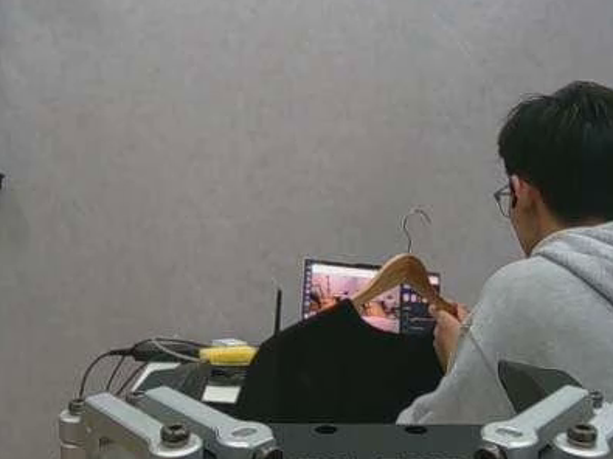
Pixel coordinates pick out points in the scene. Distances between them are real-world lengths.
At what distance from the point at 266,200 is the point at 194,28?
490 millimetres

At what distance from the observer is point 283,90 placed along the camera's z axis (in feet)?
5.355

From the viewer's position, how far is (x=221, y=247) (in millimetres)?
1613

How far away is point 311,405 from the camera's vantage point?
2.821 ft

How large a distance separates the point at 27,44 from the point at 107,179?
0.397m

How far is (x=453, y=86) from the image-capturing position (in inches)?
66.12

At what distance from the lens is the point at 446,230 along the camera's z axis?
1672 mm

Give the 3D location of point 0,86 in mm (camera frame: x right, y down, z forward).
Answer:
(-772, -364, 1561)

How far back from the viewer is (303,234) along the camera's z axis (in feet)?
5.362

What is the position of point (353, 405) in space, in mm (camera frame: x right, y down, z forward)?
(69, 257, 883)

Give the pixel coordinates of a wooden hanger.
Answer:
[404,276]

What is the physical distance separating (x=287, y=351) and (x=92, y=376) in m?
0.914

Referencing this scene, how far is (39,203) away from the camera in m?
1.568

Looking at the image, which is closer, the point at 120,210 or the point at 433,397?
the point at 433,397

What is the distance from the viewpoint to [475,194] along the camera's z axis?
1.681 metres

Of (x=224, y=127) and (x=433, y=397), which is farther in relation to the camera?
(x=224, y=127)

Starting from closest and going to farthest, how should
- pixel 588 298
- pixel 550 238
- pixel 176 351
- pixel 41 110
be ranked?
pixel 588 298 → pixel 550 238 → pixel 176 351 → pixel 41 110

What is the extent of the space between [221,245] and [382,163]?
488 mm
